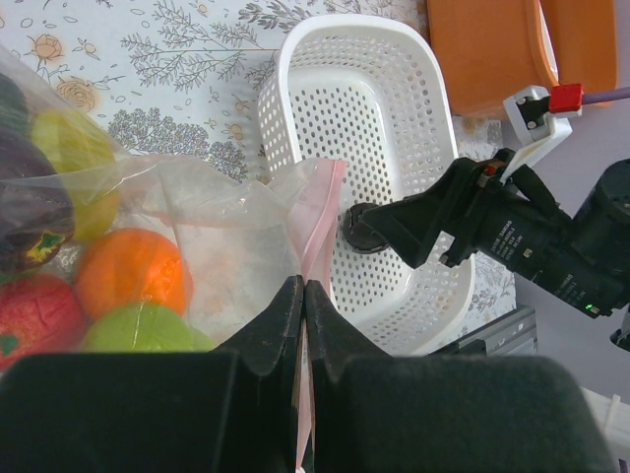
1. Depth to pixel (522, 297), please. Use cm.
78.0cm
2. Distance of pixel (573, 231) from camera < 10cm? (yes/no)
no
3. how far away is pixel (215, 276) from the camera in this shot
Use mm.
341mm
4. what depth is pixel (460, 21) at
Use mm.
513mm
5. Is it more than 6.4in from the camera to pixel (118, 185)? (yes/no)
yes
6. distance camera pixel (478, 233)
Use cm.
31.9cm
